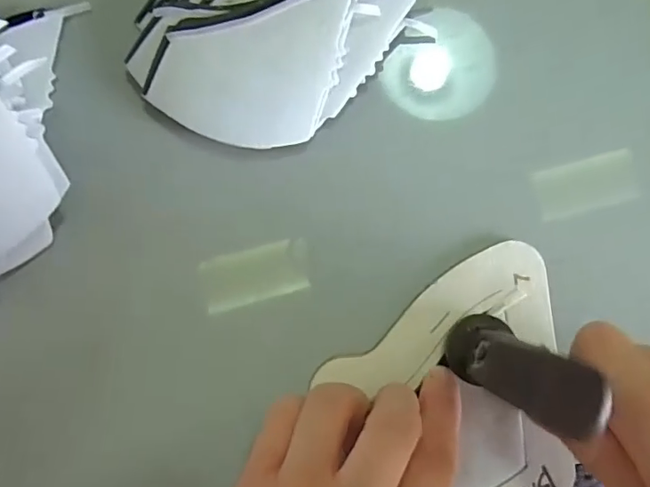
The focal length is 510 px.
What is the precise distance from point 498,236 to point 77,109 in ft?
0.663

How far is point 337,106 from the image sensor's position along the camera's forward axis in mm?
229

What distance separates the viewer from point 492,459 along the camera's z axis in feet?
0.729

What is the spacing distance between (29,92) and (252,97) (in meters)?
0.100

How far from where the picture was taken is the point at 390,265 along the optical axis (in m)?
0.235

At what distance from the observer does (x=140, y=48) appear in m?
0.228

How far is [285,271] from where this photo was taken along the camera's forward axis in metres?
0.239

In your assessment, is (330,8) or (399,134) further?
(399,134)

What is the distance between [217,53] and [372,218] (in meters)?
0.099

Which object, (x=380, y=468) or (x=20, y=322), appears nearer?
(x=380, y=468)

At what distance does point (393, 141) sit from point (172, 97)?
0.101 meters

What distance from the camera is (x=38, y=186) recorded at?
21.5 cm

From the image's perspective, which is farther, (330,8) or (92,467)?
(92,467)

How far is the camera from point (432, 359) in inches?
9.00

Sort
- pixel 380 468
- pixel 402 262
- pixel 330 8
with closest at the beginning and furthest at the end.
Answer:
1. pixel 380 468
2. pixel 330 8
3. pixel 402 262

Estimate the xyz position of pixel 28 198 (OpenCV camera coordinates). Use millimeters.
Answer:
(-120, -18, 215)

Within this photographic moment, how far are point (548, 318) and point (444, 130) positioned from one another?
0.325 feet

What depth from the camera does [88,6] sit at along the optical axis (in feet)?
0.795

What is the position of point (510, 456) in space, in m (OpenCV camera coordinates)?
(0.082, 0.093, 0.224)

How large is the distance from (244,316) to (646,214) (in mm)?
193

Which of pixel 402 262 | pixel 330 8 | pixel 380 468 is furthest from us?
pixel 402 262

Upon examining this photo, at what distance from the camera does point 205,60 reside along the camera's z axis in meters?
0.220

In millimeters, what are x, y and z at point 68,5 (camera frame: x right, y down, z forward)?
(-118, -110, 239)
